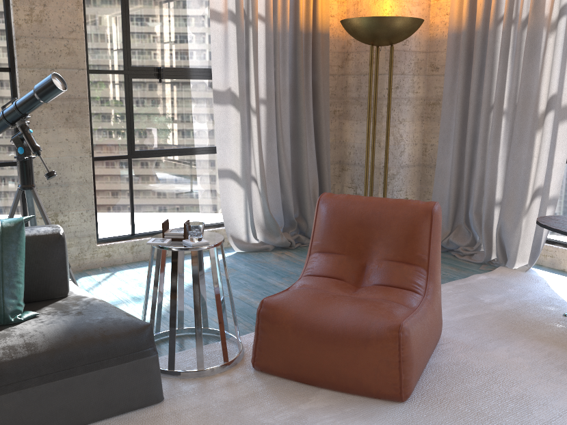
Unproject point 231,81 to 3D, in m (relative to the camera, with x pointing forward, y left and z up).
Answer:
(4.78, 0.41, 1.03)

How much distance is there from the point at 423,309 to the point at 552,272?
2110 millimetres

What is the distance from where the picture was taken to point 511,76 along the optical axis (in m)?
4.57

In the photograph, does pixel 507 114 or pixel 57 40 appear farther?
pixel 507 114

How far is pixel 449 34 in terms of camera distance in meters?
5.05

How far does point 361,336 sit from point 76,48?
2.88 m

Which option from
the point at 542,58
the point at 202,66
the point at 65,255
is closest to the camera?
the point at 65,255

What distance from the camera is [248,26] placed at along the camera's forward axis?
473cm

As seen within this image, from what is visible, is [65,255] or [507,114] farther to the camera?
[507,114]

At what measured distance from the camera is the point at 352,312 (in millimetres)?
2721

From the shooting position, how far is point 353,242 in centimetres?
320

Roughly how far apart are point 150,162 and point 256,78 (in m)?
1.06

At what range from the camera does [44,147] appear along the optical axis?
13.6 ft

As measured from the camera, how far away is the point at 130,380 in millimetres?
2472

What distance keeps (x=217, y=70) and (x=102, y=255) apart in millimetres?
1670

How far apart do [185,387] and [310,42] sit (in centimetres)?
332

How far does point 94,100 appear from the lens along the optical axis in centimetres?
438

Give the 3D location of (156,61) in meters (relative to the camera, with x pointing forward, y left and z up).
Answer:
(4.60, 0.96, 1.14)

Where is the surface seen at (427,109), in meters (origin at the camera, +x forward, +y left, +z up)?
(5.51, -1.29, 0.92)

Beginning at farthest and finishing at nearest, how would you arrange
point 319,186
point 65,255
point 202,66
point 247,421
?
point 319,186
point 202,66
point 65,255
point 247,421

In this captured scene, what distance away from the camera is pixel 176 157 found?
4832 mm

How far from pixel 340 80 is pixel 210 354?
3.29 m
